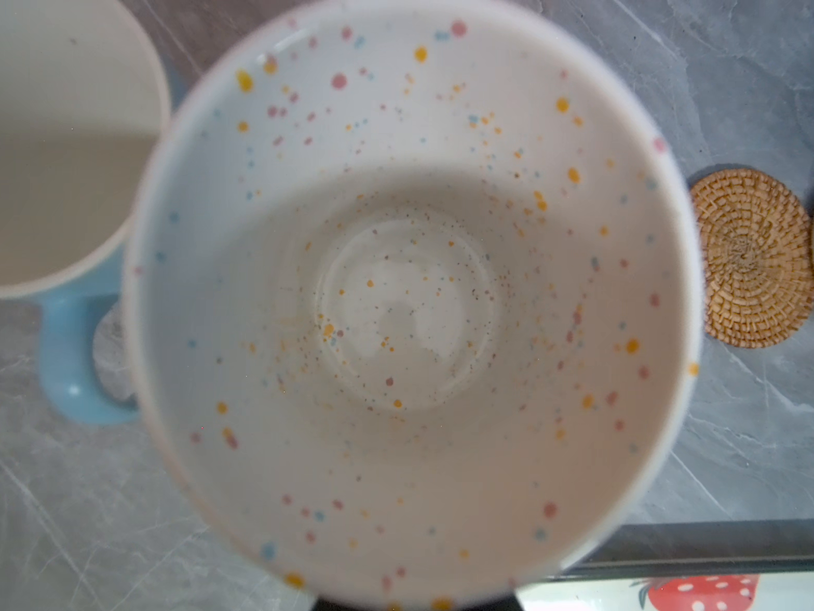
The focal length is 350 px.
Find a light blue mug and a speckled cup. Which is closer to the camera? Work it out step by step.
Light blue mug: at (56, 102), depth ≈ 11.5 cm
Speckled cup: at (413, 282), depth ≈ 14.2 cm
Compare the depths: 11.5 < 14.2
Answer: light blue mug
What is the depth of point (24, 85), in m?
0.107
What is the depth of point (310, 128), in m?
0.069
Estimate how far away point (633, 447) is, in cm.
5.7
